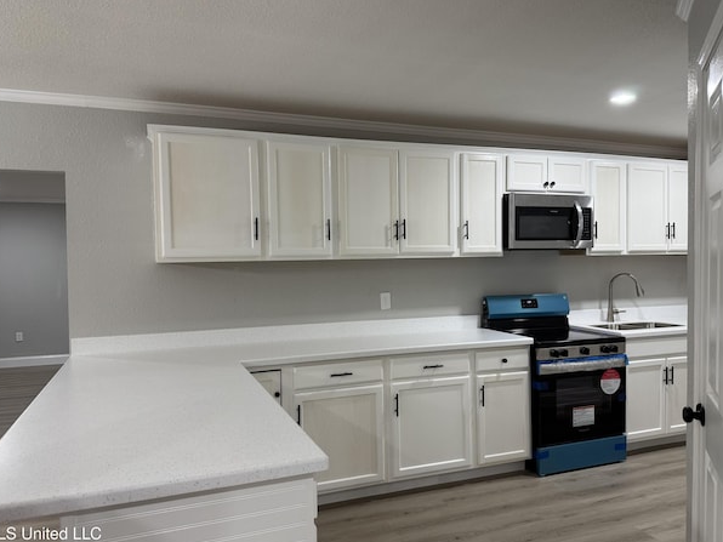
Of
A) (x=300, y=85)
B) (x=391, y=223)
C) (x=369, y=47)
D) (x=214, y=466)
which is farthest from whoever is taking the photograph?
(x=391, y=223)

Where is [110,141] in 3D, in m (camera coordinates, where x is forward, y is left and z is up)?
(3.13, 1.46, 0.76)

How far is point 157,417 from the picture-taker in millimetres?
1763

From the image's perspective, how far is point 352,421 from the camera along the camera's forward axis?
3.07m

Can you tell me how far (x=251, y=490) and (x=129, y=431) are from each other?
518 mm

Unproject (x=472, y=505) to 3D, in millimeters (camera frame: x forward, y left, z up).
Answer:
(3077, -641, -1351)

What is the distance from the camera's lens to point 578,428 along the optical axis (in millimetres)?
3538

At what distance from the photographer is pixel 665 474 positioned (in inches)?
137

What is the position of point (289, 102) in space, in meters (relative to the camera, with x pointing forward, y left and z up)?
(3.17, 0.43, 1.00)

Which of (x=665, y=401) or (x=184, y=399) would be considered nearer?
(x=184, y=399)

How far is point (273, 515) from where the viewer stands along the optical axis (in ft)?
4.47

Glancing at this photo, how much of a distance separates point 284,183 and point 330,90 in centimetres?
60

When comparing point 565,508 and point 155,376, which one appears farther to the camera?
point 565,508

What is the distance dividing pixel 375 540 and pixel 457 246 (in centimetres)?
187

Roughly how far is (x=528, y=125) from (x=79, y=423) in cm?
330

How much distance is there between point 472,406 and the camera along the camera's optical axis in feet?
11.0

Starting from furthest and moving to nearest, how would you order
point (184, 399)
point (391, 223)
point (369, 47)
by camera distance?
1. point (391, 223)
2. point (369, 47)
3. point (184, 399)

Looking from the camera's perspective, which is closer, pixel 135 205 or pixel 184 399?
pixel 184 399

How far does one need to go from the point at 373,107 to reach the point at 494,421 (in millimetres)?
2122

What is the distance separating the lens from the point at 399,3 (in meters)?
1.95

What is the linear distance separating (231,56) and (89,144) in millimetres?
1198

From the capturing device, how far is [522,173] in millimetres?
3722

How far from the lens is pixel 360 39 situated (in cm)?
227
